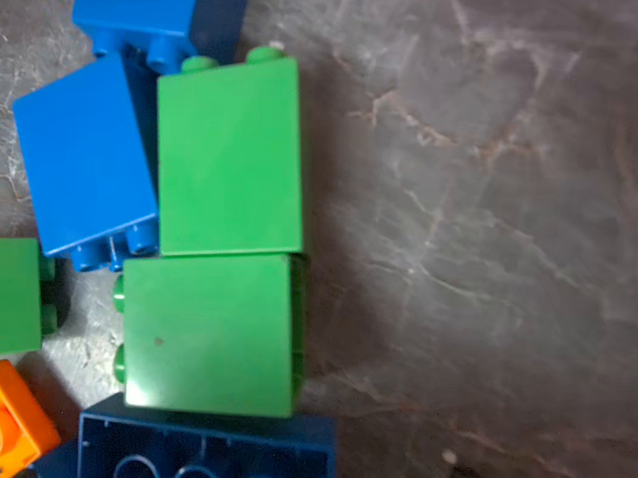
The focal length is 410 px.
### Is the spot at (159, 362) or the spot at (358, 77) the nearer one?
Options: the spot at (358, 77) | the spot at (159, 362)
the spot at (159, 362)

### Report the depth value at the spot at (494, 388).
Options: 2.9 inches | 4.4 inches
4.4 inches

### I'd like the distance from the camera to the spot at (510, 81).
Options: 2.0 inches | 3.0 inches | 7.1 inches | 4.7 inches
4.7 inches

### Find the depth of the spot at (246, 146).
Options: 1.4 inches | 0.9 inches | 3.5 inches | 2.2 inches
3.5 inches

